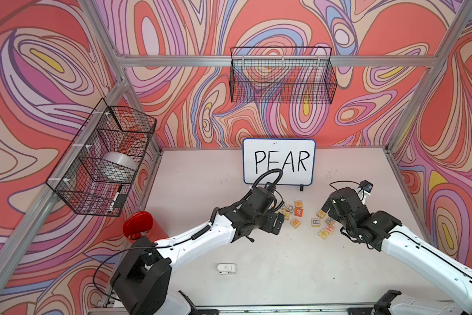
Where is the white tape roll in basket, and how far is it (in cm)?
(124, 167), 71.4 cm
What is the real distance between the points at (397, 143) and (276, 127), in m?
0.615
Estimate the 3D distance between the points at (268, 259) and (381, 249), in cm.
43.4
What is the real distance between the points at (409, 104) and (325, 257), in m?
0.758
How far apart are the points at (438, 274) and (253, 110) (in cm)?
88.8
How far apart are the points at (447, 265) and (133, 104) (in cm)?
116.3
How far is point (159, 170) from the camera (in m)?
1.145
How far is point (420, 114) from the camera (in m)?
1.039
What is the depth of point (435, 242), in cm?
95.8
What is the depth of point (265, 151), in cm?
100.4
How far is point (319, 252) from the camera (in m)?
0.898
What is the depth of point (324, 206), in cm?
75.4
